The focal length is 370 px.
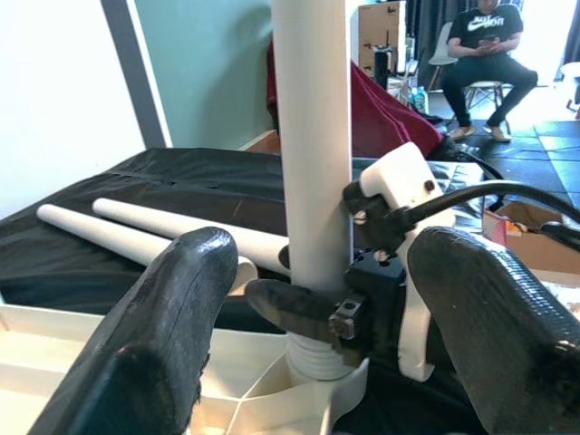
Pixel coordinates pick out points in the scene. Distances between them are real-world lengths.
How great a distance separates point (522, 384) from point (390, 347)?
0.11m

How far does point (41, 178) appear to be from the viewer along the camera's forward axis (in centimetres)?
60.3

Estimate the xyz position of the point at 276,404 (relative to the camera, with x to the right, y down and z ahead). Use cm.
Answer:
(-1.0, 10.2, 19.9)

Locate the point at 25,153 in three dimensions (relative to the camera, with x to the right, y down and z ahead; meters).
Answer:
(-0.435, -0.105, 0.580)

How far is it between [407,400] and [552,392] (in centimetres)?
18.2

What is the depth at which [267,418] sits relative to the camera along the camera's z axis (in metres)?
0.20

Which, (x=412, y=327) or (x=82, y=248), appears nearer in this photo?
(x=412, y=327)

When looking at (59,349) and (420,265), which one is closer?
(420,265)

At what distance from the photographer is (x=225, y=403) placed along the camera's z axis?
0.662 feet

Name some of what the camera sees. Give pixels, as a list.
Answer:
- seated person [484, 44]

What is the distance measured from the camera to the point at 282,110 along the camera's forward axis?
0.17 meters

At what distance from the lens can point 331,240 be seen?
0.18m

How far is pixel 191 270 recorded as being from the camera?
74 millimetres

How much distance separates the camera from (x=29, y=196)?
23.04 inches

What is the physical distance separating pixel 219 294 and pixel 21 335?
0.948 ft

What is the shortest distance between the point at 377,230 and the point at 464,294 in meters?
0.09

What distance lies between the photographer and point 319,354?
0.19 meters

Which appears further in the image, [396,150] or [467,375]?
[396,150]
